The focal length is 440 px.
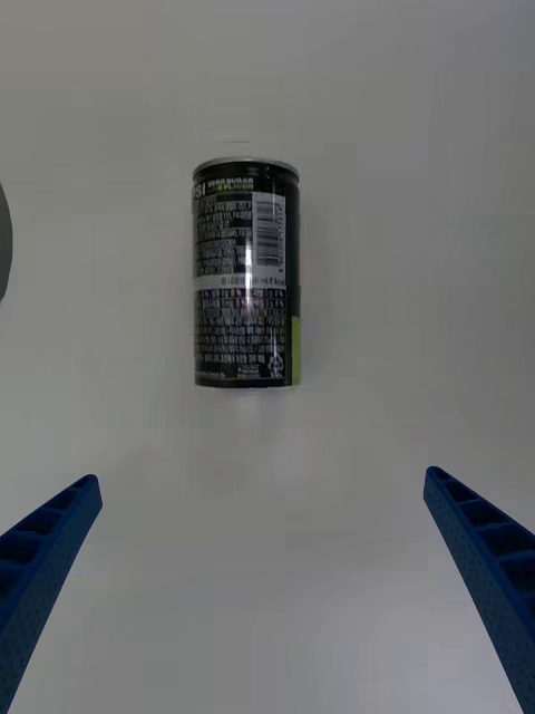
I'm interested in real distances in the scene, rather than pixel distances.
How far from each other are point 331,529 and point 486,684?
0.351 feet

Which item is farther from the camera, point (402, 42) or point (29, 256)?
point (29, 256)

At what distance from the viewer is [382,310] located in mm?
229

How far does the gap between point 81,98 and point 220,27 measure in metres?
0.091

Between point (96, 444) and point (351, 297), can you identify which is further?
point (96, 444)

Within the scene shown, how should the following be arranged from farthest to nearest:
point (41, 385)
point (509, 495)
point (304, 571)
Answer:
point (41, 385) → point (304, 571) → point (509, 495)

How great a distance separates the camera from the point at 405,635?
0.233 m

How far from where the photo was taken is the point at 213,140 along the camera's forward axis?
246 millimetres

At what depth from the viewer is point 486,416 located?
21.7 cm

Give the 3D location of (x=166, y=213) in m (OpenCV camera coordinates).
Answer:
(-0.057, -0.084, 0.252)

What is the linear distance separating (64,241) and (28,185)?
0.043 m

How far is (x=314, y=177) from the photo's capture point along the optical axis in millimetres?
235

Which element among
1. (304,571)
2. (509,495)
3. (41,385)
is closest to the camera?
(509,495)

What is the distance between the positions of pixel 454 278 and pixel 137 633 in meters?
0.281

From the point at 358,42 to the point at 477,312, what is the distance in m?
0.153

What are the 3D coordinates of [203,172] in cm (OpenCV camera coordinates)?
(-2.8, -8.5, 19.8)

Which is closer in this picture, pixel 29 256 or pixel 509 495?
pixel 509 495

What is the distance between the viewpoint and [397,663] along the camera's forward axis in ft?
0.769

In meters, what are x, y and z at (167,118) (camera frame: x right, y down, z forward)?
(-0.056, -0.138, 0.250)

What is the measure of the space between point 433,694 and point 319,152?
294 mm

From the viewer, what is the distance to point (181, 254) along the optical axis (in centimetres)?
25.2

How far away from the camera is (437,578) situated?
227 millimetres

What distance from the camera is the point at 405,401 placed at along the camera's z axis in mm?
228
